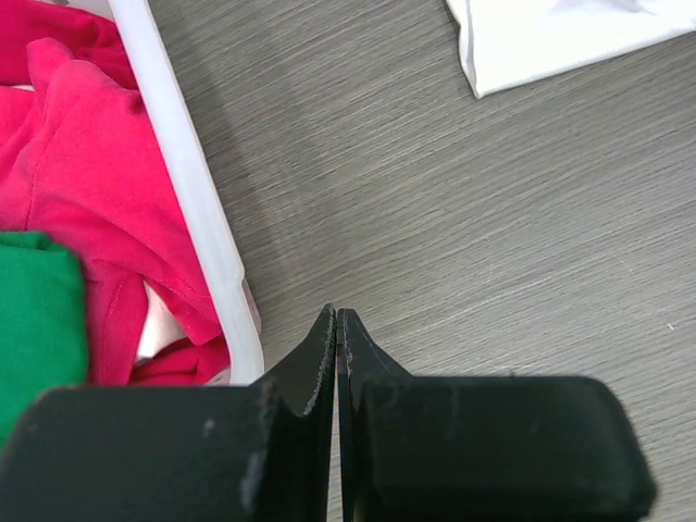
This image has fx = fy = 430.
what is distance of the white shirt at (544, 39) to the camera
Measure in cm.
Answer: About 23.6 centimeters
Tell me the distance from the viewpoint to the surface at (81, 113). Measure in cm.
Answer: About 19.3 centimeters
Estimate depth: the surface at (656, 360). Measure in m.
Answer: About 0.238 meters
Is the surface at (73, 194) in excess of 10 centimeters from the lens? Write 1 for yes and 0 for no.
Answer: 1
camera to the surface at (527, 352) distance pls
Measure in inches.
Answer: About 9.9 inches
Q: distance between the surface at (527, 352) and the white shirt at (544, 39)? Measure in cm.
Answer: About 17.8 centimeters
